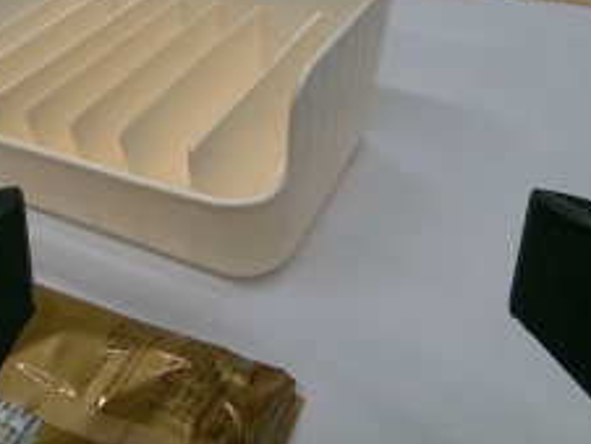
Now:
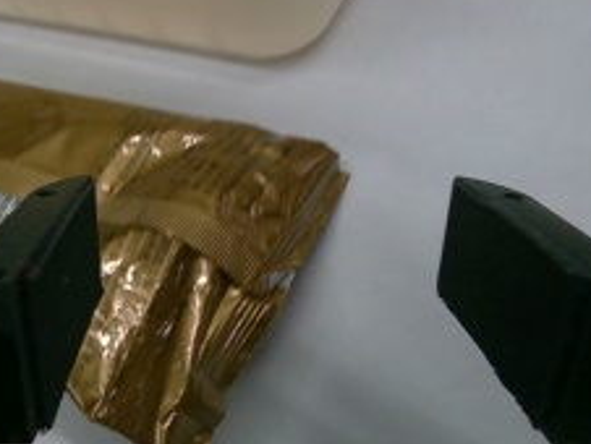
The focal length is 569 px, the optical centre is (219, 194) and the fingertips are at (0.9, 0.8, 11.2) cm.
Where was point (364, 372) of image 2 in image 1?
out of view
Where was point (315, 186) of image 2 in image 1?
[274, 413]
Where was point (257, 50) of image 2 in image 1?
[230, 270]
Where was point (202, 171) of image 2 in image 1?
[179, 397]
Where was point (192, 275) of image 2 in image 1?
out of view
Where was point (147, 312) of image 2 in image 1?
out of view
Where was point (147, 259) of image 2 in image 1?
out of view
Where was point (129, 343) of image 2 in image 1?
out of view
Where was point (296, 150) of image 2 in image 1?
[260, 377]
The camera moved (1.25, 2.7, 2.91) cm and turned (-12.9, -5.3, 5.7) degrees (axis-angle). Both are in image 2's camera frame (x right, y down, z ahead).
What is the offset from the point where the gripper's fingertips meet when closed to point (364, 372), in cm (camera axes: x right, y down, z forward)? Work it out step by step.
Same point in image 1: out of view, so can't triangulate
Depth ≈ 13.5 cm
Right of the camera = (x - centre x) · depth / focal length = (364 - 219) · 13.5 / 569 = 3.4 cm
Down from the camera = (y - centre y) · depth / focal length = (372 - 194) · 13.5 / 569 = 4.2 cm
From the fingertips = (right, down, depth) - fingertips = (3.4, 4.2, 13.5) - (0.9, 0.8, 11.2) = (2.5, 3.4, 2.3) cm
Between the fingers? no
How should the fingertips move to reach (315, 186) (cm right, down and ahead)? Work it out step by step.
Same point in image 1: (274, 413)
Lens distortion: small
With the camera's turn undone = (274, 413) rotated by (12.9, 5.3, -5.7) degrees = (338, 269)
Shift in y = 269 - 186 = 83 px
Pixels from centre = 269 - 194 = 75 px
Depth = (focal length · move down - pixels from centre · move ahead) / shift = (569 · 2.7 - 75 · 2.91) / 83 = (1536.3 - 218.25) / 83 = 1318.05 / 83 = 15.9 cm
Right of the camera = (x - centre x) · depth / focal length = (315 - 219) · 15.9 / 569 = 2.7 cm
Down from the camera = (y - centre y) · depth / focal length = (186 - 194) · 15.9 / 569 = -0.2 cm
From the fingertips = (right, down, depth) - fingertips = (2.7, -0.2, 15.9) - (0.9, 0.8, 11.2) = (1.8, -1.0, 4.7) cm
Between the fingers? no
